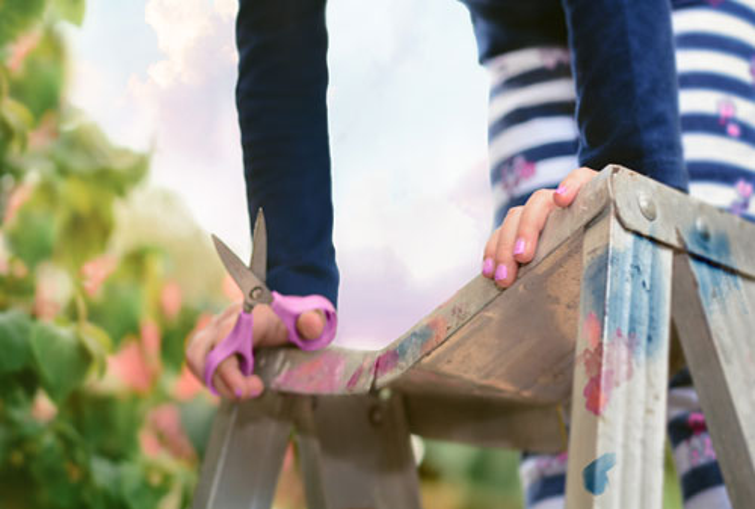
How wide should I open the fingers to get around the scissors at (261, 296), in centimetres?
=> 6.4 centimetres
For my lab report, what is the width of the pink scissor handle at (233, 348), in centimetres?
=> 2.8 centimetres
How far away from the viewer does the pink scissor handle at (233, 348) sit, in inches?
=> 36.5 inches
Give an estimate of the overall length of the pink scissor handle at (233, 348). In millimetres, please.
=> 61 millimetres
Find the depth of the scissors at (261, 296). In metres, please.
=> 0.891 metres
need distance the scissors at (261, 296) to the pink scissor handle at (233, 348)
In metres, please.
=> 0.058 metres
